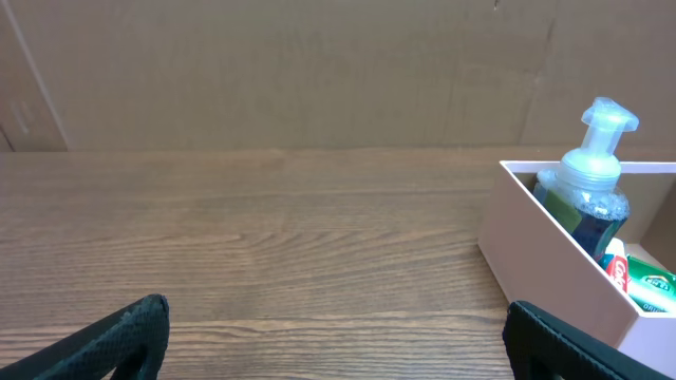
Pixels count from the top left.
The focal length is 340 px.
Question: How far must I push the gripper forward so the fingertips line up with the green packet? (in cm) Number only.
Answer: 16.4

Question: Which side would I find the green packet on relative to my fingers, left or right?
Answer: right

